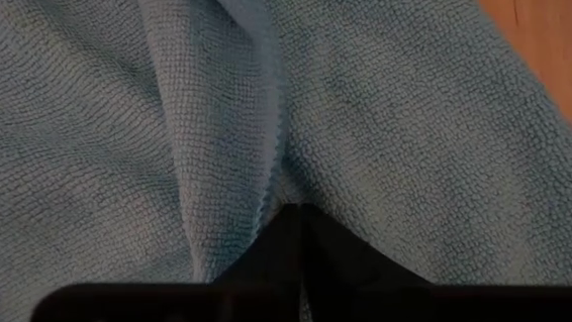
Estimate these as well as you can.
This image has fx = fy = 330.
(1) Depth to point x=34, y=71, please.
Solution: Its depth is about 108 mm.
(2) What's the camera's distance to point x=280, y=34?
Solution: I'd say 112 mm.
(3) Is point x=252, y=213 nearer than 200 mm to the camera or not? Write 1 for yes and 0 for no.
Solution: 1
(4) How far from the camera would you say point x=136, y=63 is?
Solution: About 112 mm from the camera.
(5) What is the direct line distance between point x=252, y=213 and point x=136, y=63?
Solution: approx 66 mm
